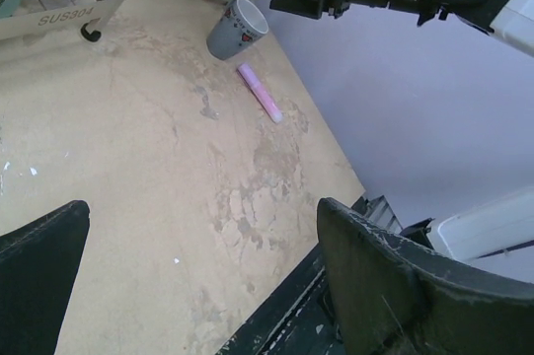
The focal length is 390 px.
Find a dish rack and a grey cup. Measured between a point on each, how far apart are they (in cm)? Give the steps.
Dish rack: pixel (87, 11), depth ≈ 38.3 cm
Grey cup: pixel (241, 26), depth ≈ 57.5 cm
Gap across the image ≈ 16.9 cm
Depth gap = 57.5 - 38.3 = 19.2 cm
Total distance = √(gap across the image² + depth gap²) = √(16.9² + 19.2²) = 25.6 cm
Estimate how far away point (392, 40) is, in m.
0.759
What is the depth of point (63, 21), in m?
0.365
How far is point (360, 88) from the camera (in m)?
0.809
